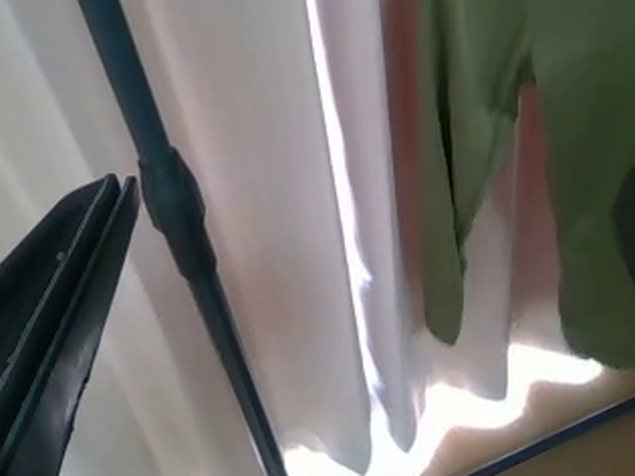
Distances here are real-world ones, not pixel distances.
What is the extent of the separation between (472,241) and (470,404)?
38.7 cm

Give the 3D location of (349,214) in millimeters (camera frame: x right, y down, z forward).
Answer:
(32, -24, 683)

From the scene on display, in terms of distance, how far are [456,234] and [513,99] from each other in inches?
7.61

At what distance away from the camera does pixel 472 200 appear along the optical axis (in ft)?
2.048

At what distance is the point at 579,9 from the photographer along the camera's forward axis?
1.397 feet

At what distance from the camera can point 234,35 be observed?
531 mm

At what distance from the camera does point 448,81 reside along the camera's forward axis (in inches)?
22.23

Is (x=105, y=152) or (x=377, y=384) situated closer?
(x=105, y=152)

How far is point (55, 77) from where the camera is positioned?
1.567 feet

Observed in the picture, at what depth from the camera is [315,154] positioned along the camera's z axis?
610 mm

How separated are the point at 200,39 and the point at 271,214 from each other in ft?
0.665

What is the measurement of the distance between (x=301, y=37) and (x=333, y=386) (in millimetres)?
528

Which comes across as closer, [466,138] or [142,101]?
[142,101]

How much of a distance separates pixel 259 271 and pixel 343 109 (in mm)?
243

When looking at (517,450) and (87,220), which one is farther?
(517,450)

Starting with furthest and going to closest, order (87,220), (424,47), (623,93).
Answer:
1. (424,47)
2. (623,93)
3. (87,220)

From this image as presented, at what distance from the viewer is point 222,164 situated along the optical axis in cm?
64.1

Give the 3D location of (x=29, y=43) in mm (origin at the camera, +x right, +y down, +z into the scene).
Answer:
(-201, -135, 451)

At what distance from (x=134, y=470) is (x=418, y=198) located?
56.4 centimetres

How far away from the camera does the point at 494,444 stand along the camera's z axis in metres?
1.076

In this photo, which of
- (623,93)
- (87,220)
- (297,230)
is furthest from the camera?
(297,230)

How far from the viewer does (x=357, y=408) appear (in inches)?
36.80

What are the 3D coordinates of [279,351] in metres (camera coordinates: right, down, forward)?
(-0.053, 0.150, 0.866)
